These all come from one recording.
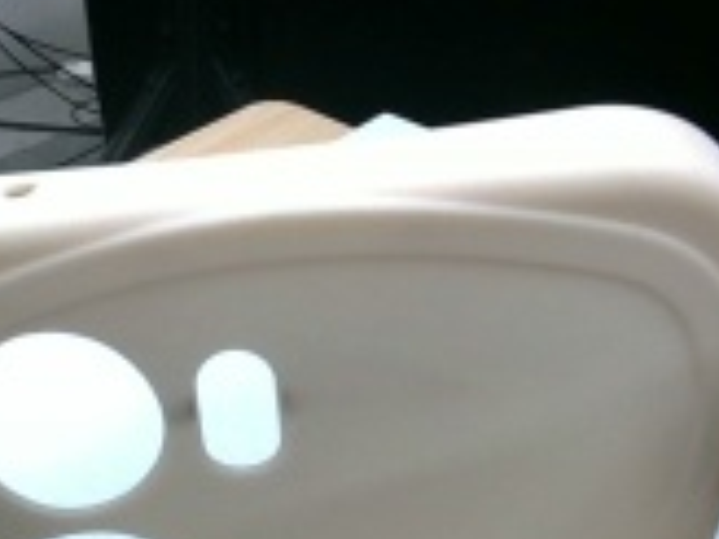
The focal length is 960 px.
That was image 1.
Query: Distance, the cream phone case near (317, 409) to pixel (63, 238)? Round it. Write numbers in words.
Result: three centimetres
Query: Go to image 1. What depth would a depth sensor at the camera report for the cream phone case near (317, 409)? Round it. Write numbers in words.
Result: eight centimetres
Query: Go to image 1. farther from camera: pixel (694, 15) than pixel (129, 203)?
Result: yes
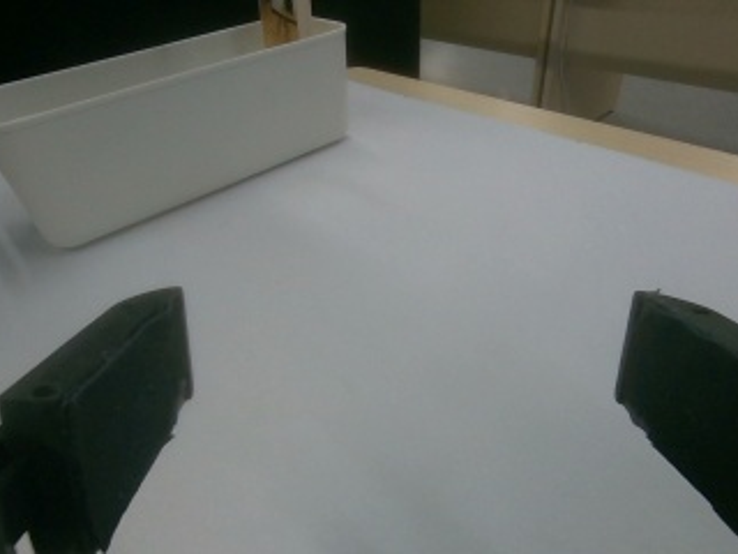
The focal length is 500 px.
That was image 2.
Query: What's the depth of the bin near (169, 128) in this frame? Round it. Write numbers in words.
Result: thirty-five centimetres
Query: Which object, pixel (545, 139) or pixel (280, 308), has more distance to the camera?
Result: pixel (545, 139)
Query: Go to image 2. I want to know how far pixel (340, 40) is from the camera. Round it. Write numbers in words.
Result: forty centimetres
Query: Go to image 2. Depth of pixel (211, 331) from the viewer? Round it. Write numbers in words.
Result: twenty-seven centimetres
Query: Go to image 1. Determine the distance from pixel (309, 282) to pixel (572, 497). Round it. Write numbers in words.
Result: three centimetres
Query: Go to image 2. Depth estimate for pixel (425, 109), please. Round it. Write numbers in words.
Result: fifty centimetres
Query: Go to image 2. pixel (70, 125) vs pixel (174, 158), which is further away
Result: pixel (174, 158)
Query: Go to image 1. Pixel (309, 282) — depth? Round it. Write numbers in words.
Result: eight centimetres
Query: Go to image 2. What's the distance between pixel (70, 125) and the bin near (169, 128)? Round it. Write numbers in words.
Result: six centimetres
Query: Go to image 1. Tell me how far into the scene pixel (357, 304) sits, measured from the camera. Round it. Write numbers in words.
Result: eight centimetres
